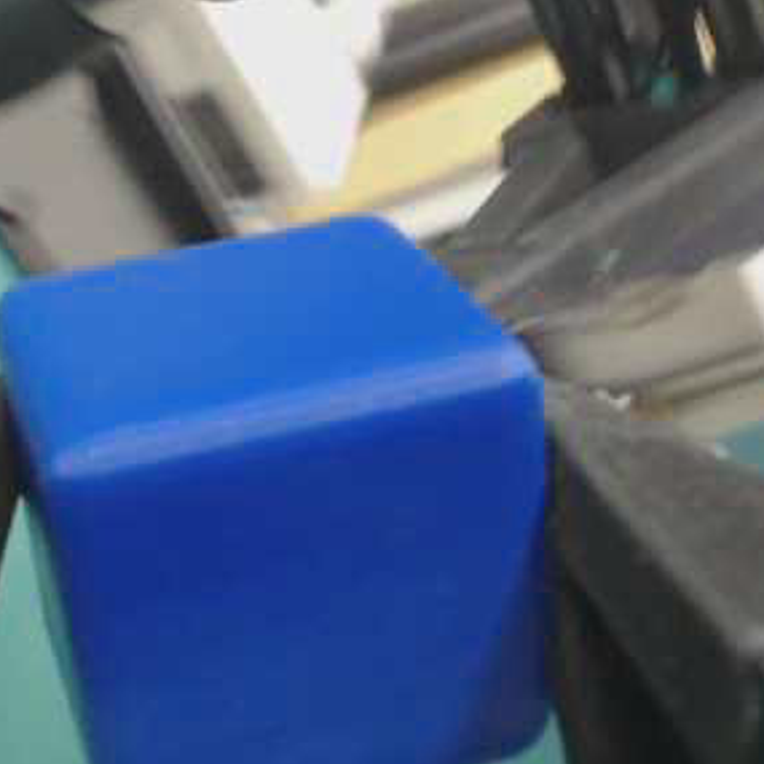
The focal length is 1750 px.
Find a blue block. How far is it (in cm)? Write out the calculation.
Location: (282, 430)
Opposite edges: (46, 575), (545, 475)
Size in the image = sqrt((545 - 46)^2 + (575 - 475)^2) = 509 px
Real size ≈ 3.8 cm
Distance from the camera = focal length * real size / size in the image = 1750 * 3.8 / 509 = 13.1 cm
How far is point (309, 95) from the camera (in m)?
1.00
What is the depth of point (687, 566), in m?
0.10
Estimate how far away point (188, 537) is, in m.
0.13
